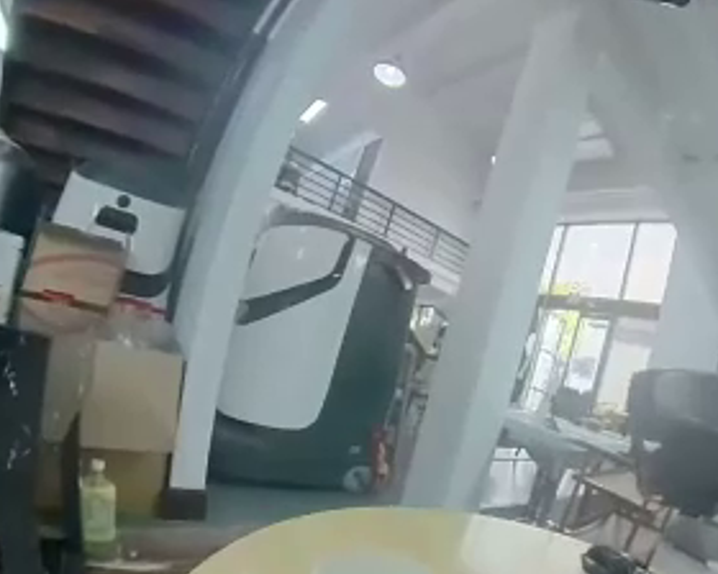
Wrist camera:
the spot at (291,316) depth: 1.44 m
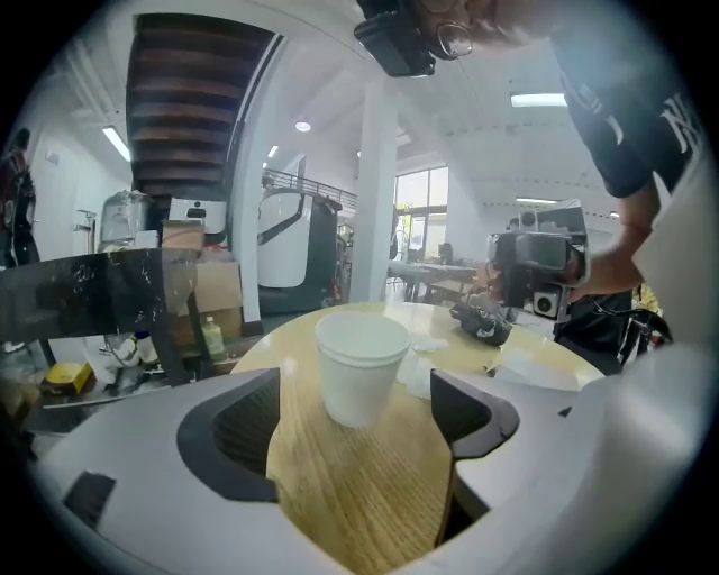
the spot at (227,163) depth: 1.49 m
